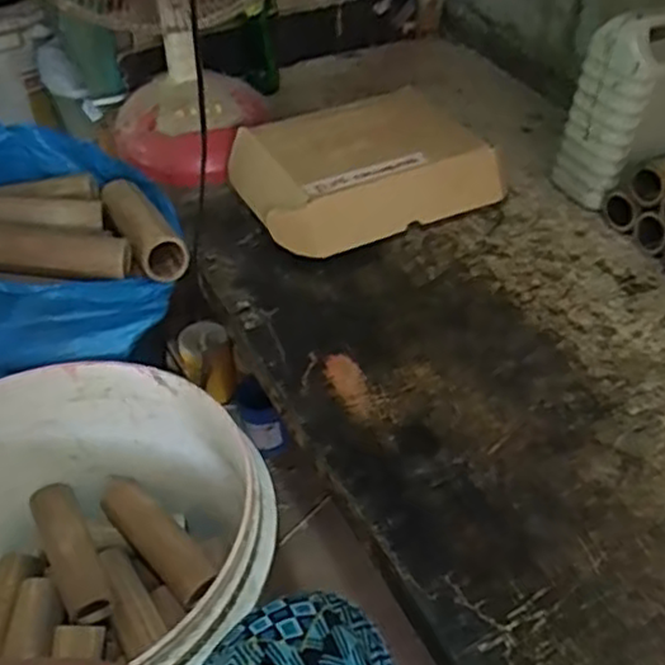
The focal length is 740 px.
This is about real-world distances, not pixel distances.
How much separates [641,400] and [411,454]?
24.9 centimetres

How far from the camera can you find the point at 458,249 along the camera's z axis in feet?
3.028

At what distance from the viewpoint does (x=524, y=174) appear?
1059 millimetres

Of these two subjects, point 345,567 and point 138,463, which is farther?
point 345,567

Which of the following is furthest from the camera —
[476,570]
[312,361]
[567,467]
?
[312,361]

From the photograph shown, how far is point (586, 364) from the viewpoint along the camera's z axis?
0.774m

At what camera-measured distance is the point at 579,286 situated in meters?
0.874

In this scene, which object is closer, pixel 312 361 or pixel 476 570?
pixel 476 570

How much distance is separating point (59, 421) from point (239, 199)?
363 mm

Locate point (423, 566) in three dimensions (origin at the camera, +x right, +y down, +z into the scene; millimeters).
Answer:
(75, 193, 599)

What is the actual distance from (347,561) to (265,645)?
0.656 meters

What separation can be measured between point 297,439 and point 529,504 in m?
0.237

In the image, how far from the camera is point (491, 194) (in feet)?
3.080

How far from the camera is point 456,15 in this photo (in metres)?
1.404

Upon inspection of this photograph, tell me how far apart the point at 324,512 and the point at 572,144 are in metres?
0.712

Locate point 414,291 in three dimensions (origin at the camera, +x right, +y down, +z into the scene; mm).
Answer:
(96, -48, 867)

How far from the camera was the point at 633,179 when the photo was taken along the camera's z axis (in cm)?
92.1

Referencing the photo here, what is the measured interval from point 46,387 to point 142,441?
13.3 centimetres

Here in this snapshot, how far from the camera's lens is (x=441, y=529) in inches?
24.64

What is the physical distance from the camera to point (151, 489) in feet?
3.149

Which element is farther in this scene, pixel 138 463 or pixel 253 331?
pixel 138 463

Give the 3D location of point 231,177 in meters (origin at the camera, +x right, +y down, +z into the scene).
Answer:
(-0.133, -0.204, 0.989)

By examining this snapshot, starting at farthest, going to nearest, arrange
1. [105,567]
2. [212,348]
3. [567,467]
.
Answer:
[212,348], [105,567], [567,467]
